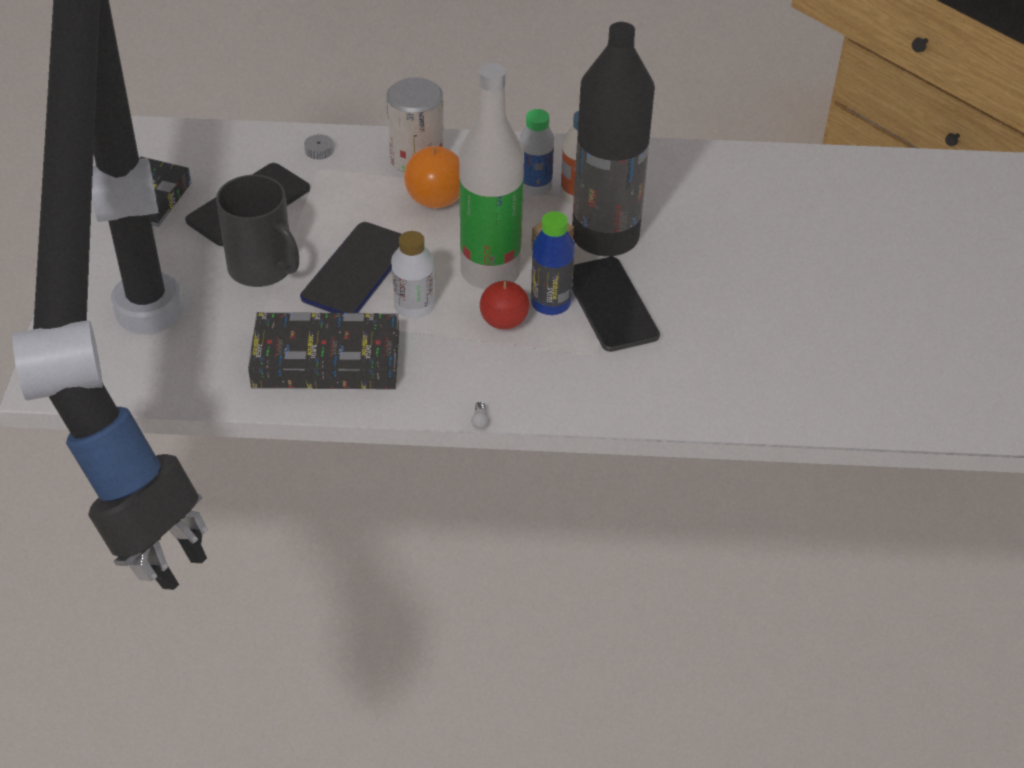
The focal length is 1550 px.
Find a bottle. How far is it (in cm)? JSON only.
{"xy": [413, 276], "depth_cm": 184.1}
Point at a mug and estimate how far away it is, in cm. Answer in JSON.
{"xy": [259, 238], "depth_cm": 186.8}
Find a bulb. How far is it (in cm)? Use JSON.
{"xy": [479, 416], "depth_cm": 176.0}
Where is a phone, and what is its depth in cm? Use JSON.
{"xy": [353, 270], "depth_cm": 193.6}
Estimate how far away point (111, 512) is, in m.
1.43
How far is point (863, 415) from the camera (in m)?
1.80
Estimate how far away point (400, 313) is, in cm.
189.4
